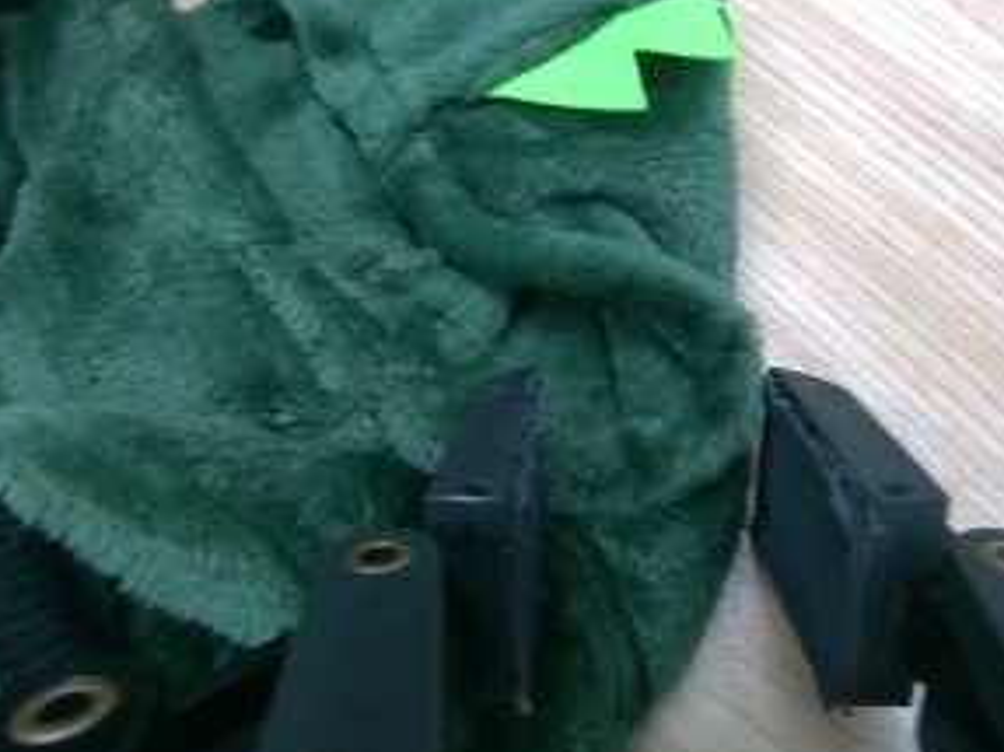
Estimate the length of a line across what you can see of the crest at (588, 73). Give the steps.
Actual size ~ 3.3 cm
Endpoints: (507, 100), (734, 27)
Size in the image = sqrt((734 - 507)**2 + (100 - 27)**2) = 238 px
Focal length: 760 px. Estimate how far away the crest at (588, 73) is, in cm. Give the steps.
Depth = focal length * actual size / size in the image = 760 * 3.3 / 238 = 10.5 cm
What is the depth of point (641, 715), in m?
0.089
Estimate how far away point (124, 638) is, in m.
0.083
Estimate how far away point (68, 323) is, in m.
0.092
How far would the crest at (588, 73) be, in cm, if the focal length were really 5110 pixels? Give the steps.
Depth = focal length * actual size / size in the image = 5110 * 3.3 / 238 = 70.9 cm
